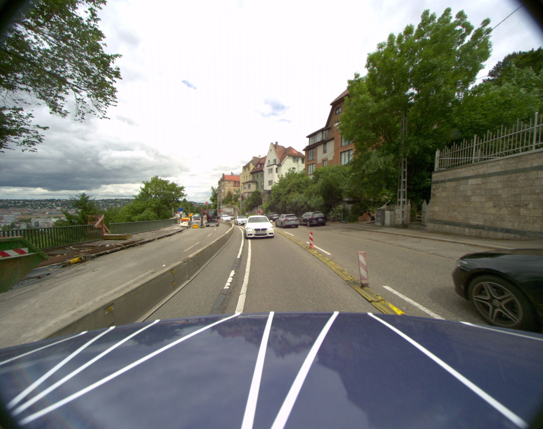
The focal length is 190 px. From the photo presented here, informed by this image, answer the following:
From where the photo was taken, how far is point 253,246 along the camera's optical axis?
1002 centimetres

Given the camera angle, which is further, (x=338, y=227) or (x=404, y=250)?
(x=338, y=227)

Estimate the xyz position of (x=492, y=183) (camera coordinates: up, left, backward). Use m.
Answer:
(1.34, -8.88, -7.69)

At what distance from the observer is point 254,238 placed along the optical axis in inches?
460

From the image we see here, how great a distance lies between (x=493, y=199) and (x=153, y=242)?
60.8ft

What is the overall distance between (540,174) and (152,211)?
129 feet

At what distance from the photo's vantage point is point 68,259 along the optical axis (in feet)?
24.3

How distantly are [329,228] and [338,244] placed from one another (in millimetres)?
8162

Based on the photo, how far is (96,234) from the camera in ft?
39.0

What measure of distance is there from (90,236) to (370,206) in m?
23.9

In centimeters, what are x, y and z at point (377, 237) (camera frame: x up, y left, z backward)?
(-118, -606, -1105)

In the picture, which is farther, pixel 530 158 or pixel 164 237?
pixel 164 237

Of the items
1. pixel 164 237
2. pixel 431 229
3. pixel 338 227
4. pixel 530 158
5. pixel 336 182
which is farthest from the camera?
pixel 336 182

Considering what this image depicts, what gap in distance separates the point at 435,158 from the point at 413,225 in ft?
14.4

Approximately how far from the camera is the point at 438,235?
9880mm

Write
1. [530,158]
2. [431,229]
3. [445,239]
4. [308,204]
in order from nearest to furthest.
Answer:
[530,158], [445,239], [431,229], [308,204]

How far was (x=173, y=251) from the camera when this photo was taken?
376 inches

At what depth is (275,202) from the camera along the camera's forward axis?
40417 mm

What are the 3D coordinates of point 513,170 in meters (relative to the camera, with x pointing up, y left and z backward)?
(1.69, -8.81, -6.97)

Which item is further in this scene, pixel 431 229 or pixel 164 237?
pixel 164 237

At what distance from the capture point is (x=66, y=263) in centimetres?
706

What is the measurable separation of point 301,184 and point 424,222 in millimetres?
22669

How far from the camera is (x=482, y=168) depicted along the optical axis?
8.11 m
